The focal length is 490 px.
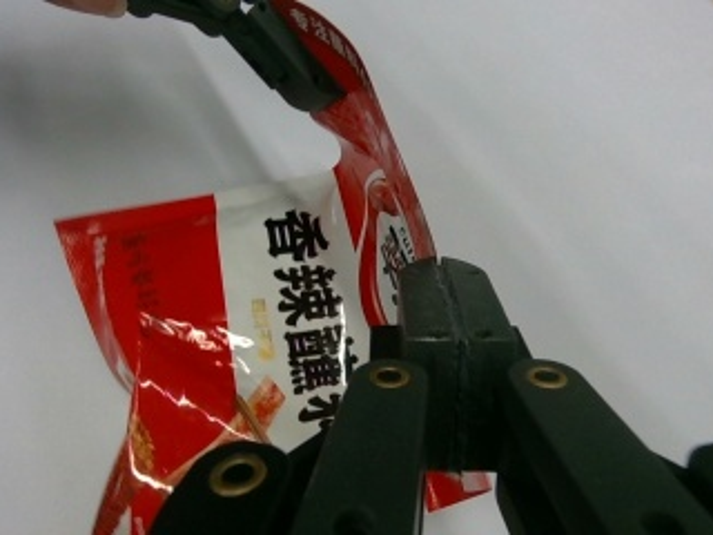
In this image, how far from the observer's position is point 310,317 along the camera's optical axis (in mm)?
203

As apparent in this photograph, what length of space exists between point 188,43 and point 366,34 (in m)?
0.104

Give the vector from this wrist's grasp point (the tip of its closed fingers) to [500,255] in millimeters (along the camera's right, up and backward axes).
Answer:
(50, 12, -112)

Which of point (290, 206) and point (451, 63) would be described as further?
point (451, 63)

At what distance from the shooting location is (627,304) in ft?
0.696

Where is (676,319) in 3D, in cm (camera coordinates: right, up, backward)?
(14.6, -2.4, -20.8)

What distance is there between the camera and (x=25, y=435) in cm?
19.1

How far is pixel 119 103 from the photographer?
266 millimetres

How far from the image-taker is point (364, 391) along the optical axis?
0.230 feet

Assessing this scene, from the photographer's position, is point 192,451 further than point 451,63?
No

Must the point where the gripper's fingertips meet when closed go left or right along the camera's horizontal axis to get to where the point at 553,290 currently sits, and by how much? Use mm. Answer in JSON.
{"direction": "right", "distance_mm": 73}

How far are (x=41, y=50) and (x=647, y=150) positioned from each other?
34.1 centimetres

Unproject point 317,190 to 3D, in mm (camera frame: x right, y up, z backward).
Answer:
(-18, 37, -237)

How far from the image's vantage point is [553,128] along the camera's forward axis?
259mm

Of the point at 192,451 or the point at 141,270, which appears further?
the point at 141,270

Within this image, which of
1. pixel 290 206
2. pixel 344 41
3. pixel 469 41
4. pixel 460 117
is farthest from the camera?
pixel 469 41

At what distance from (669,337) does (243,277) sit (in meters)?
0.188

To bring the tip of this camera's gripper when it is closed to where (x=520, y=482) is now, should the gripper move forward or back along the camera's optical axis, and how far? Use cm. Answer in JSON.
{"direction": "back", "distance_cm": 4.2}

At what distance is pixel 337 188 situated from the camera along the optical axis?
0.238 m

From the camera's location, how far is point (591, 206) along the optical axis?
0.236m

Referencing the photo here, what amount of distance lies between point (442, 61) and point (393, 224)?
0.516 ft

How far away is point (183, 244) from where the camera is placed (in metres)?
0.209

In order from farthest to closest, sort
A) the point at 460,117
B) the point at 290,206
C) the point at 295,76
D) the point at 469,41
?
1. the point at 469,41
2. the point at 460,117
3. the point at 290,206
4. the point at 295,76

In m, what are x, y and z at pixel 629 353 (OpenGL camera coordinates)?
(0.119, -0.038, -0.202)

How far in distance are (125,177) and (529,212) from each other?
0.198 m

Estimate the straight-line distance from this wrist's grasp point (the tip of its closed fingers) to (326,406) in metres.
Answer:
0.092

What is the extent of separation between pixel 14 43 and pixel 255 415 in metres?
0.260
